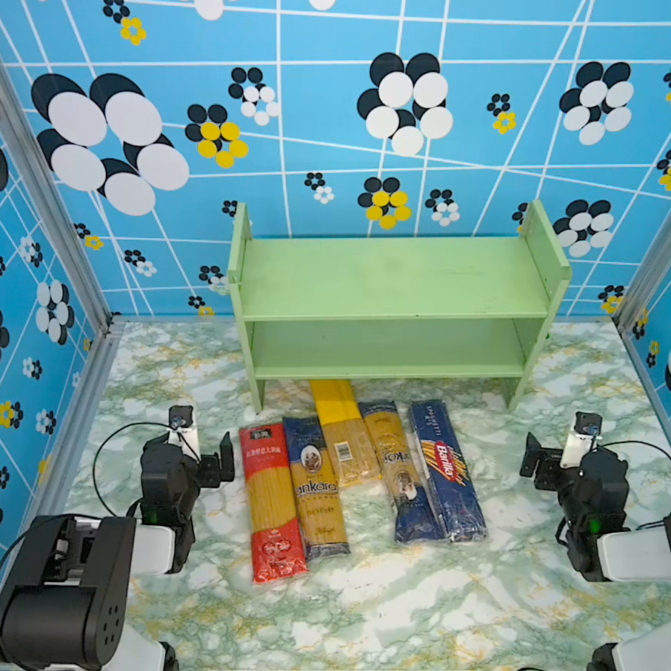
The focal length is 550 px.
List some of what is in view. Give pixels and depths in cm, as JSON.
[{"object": "green wooden shelf", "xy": [428, 309], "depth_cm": 85.9}]
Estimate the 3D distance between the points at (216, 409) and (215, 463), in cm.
24.5
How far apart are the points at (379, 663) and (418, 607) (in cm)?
9.9
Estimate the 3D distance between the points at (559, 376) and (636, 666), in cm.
61.5
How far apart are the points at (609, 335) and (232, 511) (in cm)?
88.5
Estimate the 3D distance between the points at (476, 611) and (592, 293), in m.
0.749
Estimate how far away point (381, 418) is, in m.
1.023
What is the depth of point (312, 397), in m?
1.072
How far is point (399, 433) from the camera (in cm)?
102.0
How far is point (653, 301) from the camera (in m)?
1.157
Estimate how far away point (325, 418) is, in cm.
102.9
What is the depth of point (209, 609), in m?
0.839
